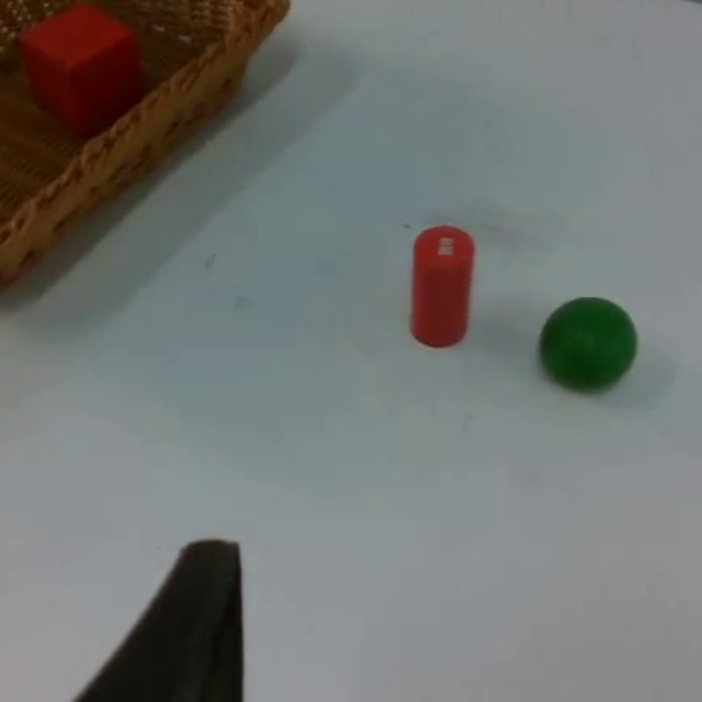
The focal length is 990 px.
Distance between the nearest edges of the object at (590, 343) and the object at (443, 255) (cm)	4
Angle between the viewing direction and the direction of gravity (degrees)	40
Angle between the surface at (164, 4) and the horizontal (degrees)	74
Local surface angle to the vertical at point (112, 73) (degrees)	3
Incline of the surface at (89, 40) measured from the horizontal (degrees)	3
